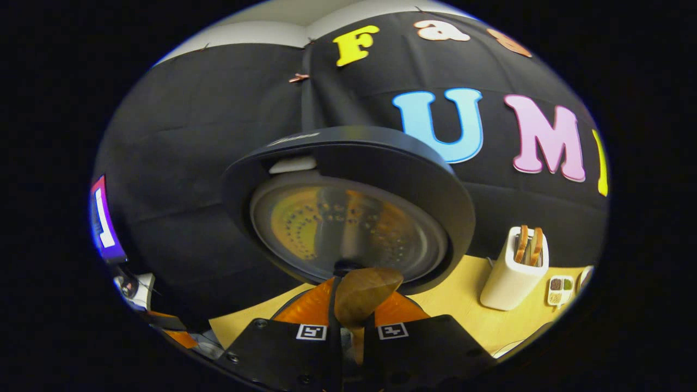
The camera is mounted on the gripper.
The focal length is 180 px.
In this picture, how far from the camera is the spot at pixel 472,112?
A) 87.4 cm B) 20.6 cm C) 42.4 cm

C

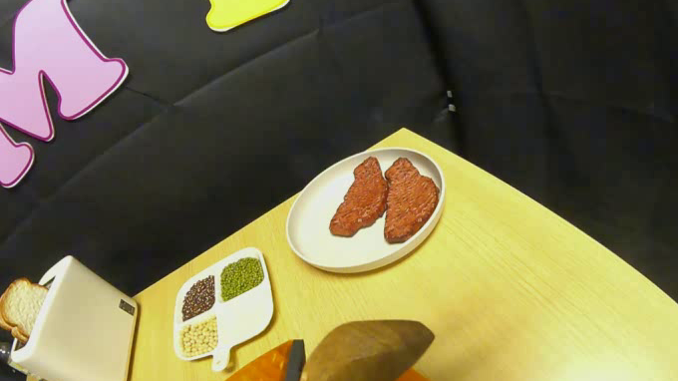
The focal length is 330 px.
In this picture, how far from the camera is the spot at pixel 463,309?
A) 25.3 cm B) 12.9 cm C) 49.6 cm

A

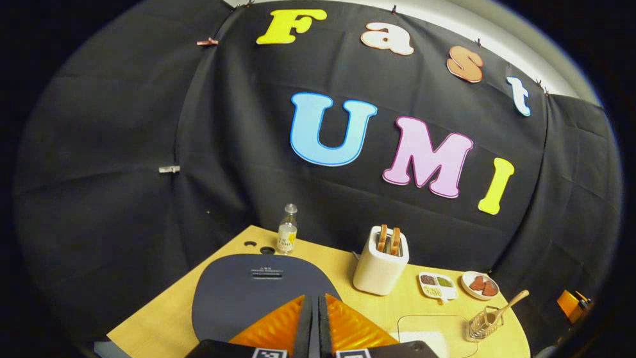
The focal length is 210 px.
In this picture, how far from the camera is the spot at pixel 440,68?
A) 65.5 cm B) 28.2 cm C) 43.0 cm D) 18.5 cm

A

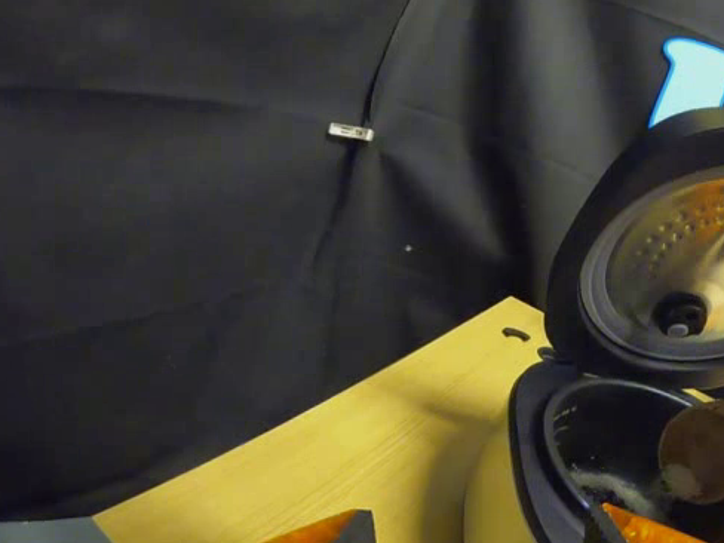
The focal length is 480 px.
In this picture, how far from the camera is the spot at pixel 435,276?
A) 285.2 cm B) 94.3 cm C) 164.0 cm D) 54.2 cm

B

